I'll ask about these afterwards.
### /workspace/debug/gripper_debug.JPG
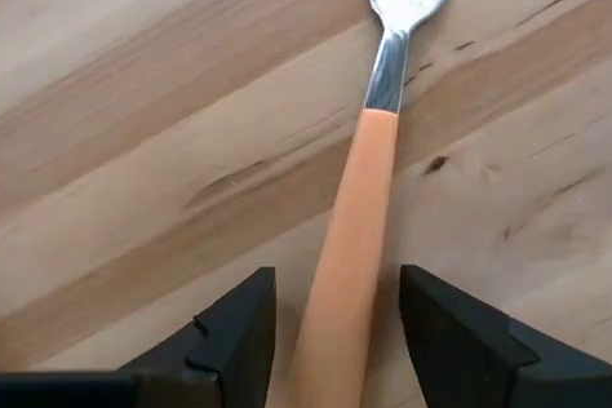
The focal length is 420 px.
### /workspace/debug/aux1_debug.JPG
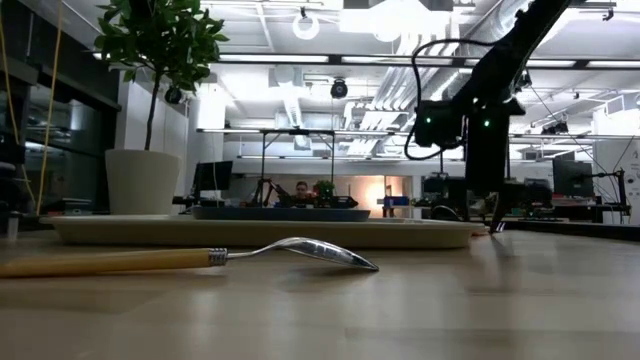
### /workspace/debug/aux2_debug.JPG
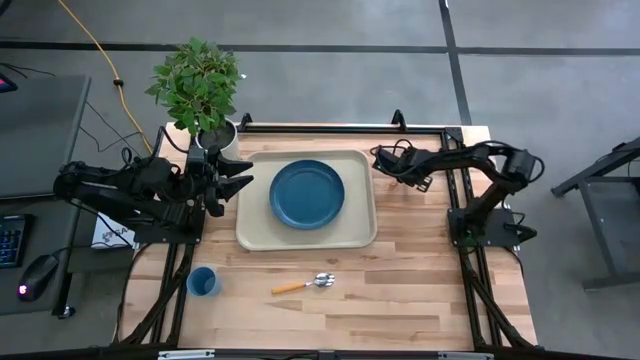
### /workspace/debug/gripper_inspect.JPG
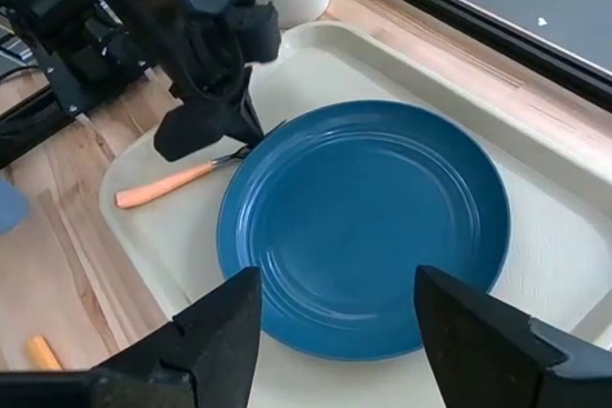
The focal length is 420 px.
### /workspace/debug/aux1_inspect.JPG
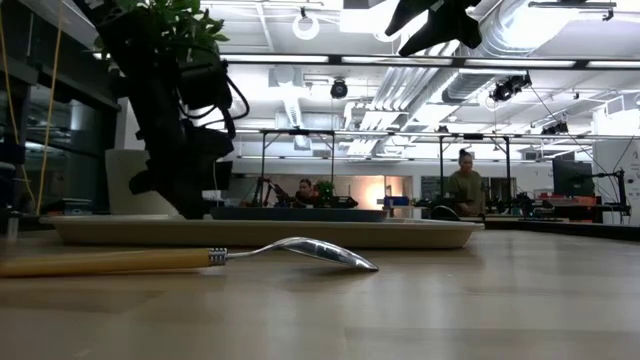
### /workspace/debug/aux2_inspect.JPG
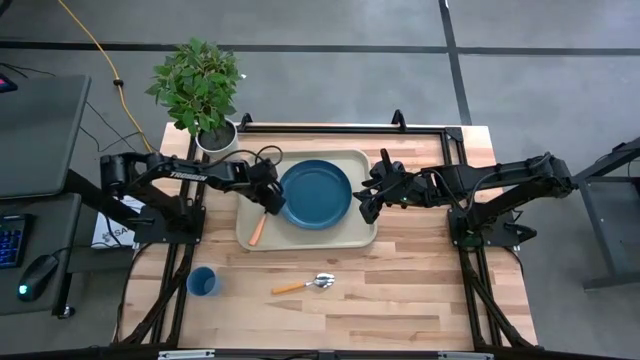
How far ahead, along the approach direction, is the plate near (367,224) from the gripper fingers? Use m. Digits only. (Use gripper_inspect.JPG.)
0.253
